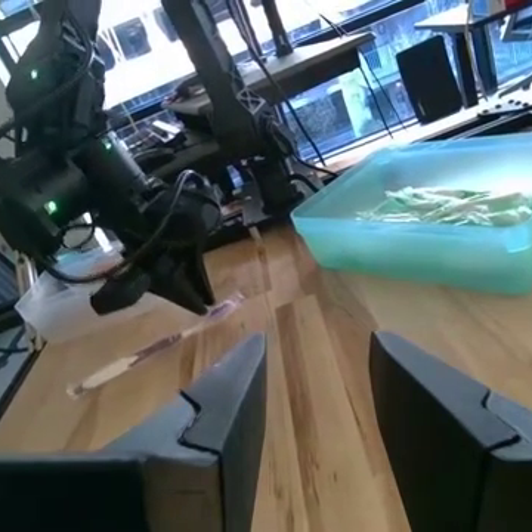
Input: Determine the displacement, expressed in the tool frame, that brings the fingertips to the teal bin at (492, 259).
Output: 0.154m right, 0.070m down, 0.254m forward
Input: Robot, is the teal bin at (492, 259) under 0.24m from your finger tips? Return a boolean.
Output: False
